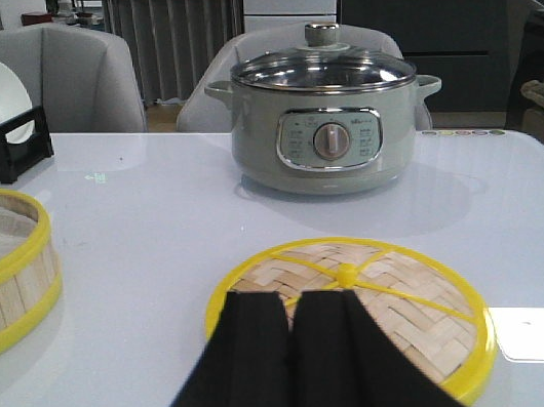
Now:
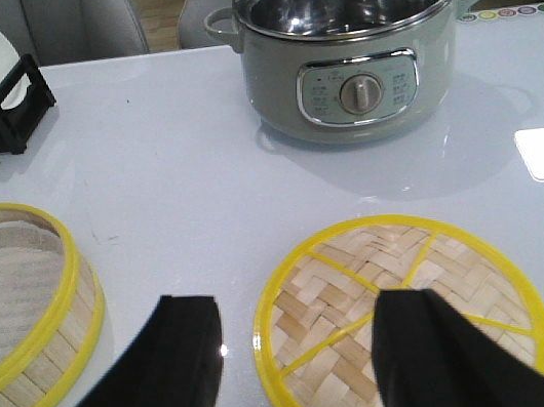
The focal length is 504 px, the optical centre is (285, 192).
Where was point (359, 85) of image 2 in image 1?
[331, 132]
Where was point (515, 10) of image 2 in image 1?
[470, 132]
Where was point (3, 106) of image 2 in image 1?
[7, 137]
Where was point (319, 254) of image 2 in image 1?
[280, 256]
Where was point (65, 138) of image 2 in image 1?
[55, 178]
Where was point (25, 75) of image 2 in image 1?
[32, 121]
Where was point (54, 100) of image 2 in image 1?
[52, 153]
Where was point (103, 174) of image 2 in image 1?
[84, 203]
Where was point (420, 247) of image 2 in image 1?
[374, 254]
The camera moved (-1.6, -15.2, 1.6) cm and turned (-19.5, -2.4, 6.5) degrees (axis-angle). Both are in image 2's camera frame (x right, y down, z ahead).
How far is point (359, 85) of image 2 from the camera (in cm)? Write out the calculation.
Same point in image 1: (331, 132)
Lens distortion: small
Corrected for the turn = (331, 132) rotated by (19.5, 2.4, -6.5) degrees = (340, -64)
Parallax in y = -64 - 85 = -149 px
Pixels from centre = -64 - 192 = -256 px
Depth = (focal length * move down - pixels from centre * move ahead) / parallax = (504 * (-15.2) - (-256) * 1.6) / (-149) = (-7660.8 - (-409.6)) / (-149) = -7251.2 / (-149) = 48.7 cm
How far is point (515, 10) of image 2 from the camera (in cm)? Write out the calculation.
Same point in image 1: (470, 132)
Lens distortion: small
Corrected for the turn = (470, 132) rotated by (19.5, 2.4, -6.5) degrees = (498, -86)
Parallax in y = -86 - 10 = -96 px
Pixels from centre = -86 - 192 = -278 px
Depth = (focal length * move down - pixels from centre * move ahead) / parallax = (504 * (-15.2) - (-278) * 1.6) / (-96) = (-7660.8 - (-444.8)) / (-96) = -7216 / (-96) = 75.2 cm
